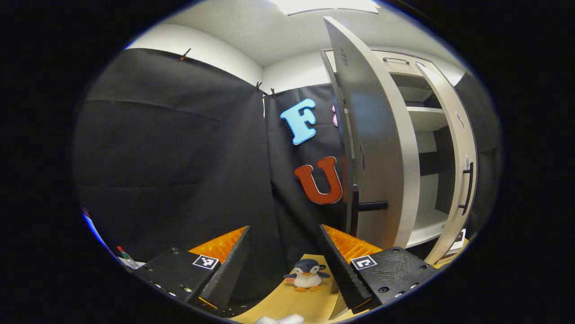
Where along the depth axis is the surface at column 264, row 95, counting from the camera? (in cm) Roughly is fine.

113

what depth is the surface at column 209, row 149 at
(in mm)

636

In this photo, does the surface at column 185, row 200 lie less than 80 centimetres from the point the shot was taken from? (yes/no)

Yes

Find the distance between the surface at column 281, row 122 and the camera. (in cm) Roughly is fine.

107

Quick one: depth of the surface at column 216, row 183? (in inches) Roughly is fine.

26

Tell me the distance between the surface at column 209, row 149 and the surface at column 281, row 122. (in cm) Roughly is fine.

62

